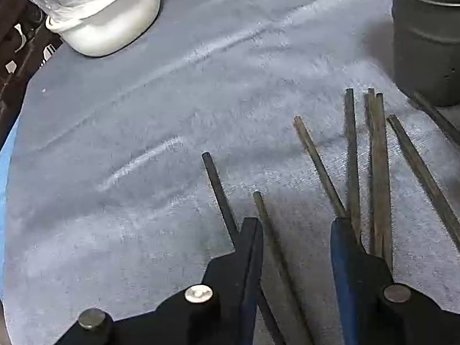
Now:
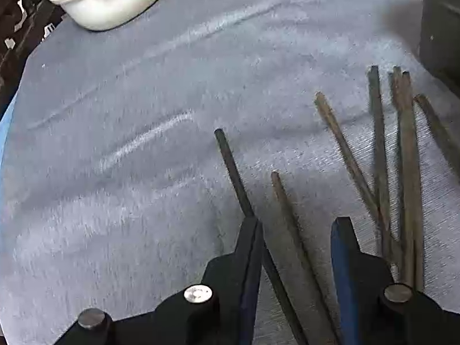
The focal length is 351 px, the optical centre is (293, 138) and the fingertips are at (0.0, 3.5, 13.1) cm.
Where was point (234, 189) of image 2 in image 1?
[219, 208]
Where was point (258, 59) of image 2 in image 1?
[244, 84]
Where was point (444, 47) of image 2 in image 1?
[414, 69]
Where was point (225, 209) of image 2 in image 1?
[212, 227]
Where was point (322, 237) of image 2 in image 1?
[300, 250]
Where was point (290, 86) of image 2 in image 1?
[273, 110]
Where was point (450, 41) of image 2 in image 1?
[419, 63]
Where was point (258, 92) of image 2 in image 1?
[243, 116]
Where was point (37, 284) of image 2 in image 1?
[43, 297]
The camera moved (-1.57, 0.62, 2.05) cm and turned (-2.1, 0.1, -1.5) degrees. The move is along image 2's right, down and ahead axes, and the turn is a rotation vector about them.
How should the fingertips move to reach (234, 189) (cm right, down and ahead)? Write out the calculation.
Same point in image 1: (219, 208)
Lens distortion: small
With the camera's turn undone = (219, 208) rotated by (2.1, -0.1, 1.5) degrees = (217, 193)
Parallax in x = 217 − 234 = -17 px
Pixels from centre = 217 − 293 = -76 px
Depth = (focal length × move right − pixels from centre × move ahead) / parallax = (351 × (-1.57) − (-76) × 2.05) / (-17) = (-551.07 − (-155.8)) / (-17) = -395.27 / (-17) = 23.3 cm
Right of the camera = (x − centre x) × depth / focal length = (234 − 293) × 23.3 / 351 = -3.9 cm
Down from the camera = (y − centre y) × depth / focal length = (189 − 138) × 23.3 / 351 = 3.4 cm
Offset = (right, down, depth) − fingertips = (-3.9, 3.4, 23.3) − (0.0, 3.5, 13.1) = (-3.9, -0.1, 10.2) cm
Would the fingertips close on that exact spot? no
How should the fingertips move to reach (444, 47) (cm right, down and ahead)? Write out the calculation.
Same point in image 1: (414, 69)
Lens distortion: too large to triangulate
Estimated depth ≈ 23.2 cm
Right of the camera ≈ 11.0 cm
Down from the camera ≈ -6.6 cm
Offset = (right, down, depth) − fingertips = (11.0, -6.6, 23.2) − (0.0, 3.5, 13.1) = (11.0, -10.1, 10.1) cm
Would the fingertips close on that exact spot? no
